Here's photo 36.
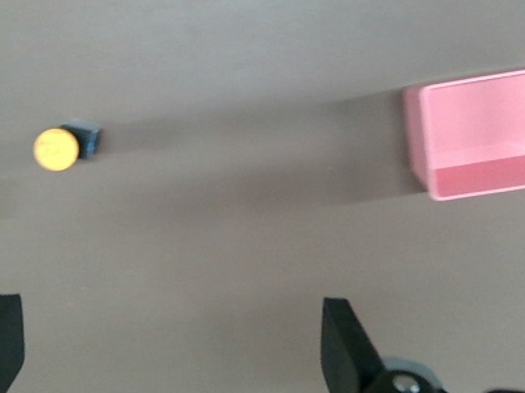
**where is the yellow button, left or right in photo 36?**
left

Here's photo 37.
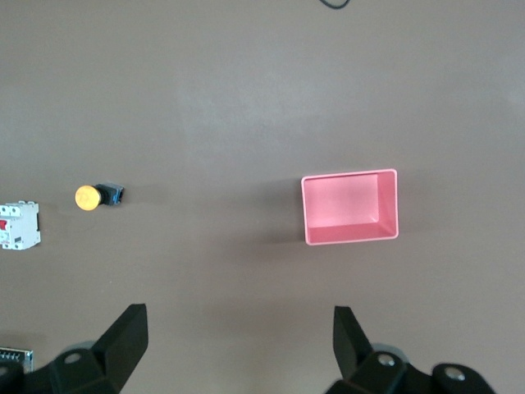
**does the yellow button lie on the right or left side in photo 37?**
left

